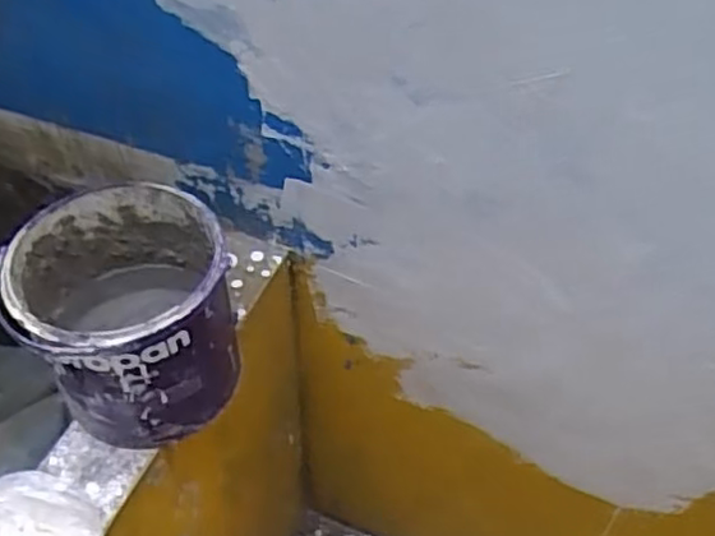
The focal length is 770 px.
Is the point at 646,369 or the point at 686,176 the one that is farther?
the point at 646,369

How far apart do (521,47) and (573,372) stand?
41.1 centimetres

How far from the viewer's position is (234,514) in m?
1.031

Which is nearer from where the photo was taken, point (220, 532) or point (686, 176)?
point (686, 176)

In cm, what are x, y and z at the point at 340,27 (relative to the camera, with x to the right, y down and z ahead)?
(-1.5, -20.6, 66.1)

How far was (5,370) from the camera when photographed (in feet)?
3.849

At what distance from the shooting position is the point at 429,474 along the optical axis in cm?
118.9

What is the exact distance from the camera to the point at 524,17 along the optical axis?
23.08 inches

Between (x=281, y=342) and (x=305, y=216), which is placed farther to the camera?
(x=281, y=342)

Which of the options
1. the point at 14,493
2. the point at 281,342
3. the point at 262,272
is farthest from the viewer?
the point at 281,342

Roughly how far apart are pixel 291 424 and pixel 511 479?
0.336 meters

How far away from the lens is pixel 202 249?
0.775m

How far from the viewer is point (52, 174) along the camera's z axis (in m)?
1.007

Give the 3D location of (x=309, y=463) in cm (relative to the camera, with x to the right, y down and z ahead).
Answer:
(-8.0, 32.9, 130.2)

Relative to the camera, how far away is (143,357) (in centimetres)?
65.7

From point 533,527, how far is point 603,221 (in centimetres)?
65.1

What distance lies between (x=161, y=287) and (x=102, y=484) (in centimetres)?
20.3

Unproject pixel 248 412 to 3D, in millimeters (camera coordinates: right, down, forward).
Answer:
(-140, 187, 1004)

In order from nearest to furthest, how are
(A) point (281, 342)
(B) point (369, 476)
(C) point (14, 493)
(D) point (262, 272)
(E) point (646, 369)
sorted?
1. (C) point (14, 493)
2. (E) point (646, 369)
3. (D) point (262, 272)
4. (A) point (281, 342)
5. (B) point (369, 476)

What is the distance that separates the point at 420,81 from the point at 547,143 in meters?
0.124

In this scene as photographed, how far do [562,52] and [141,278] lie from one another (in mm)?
472

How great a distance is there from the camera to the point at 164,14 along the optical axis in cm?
74.0

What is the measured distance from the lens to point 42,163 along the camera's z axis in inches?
39.47
